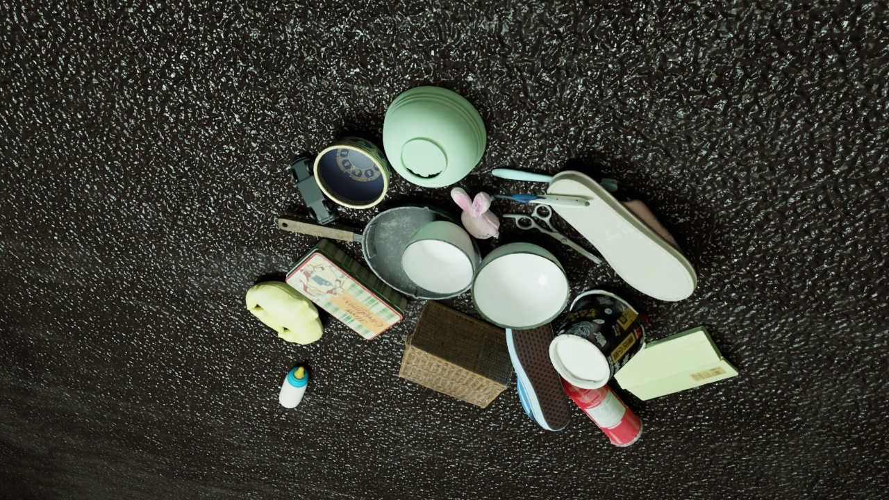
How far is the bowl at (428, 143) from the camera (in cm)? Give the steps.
Edges: (382, 136), (486, 136)
Real size across the view ≈ 14.6 cm
Apparent size = 486 - 382 = 104 px
Focal length ≈ 640 px
Distance from the camera = focal length * real size / apparent size = 640 * 14.6 / 104 = 89.8 cm
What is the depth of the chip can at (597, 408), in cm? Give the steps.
Edges: (563, 378), (626, 446)
Real size across the view ≈ 17.2 cm
Apparent size = sqrt((626 - 563)^2 + (446 - 378)^2) = 93 px
Distance from the camera = focal length * real size / apparent size = 640 * 17.2 / 93 = 118.4 cm
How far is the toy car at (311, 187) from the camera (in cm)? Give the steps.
Edges: (297, 158), (329, 223)
Real size across the view ≈ 11.4 cm
Apparent size = sqrt((329 - 297)^2 + (223 - 158)^2) = 72 px
Distance from the camera = focal length * real size / apparent size = 640 * 11.4 / 72 = 101.3 cm
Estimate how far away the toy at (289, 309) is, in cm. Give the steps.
Edges: (254, 284), (318, 339)
Real size across the view ≈ 16.4 cm
Apparent size = sqrt((318 - 254)^2 + (339 - 284)^2) = 84 px
Distance from the camera = focal length * real size / apparent size = 640 * 16.4 / 84 = 125.0 cm
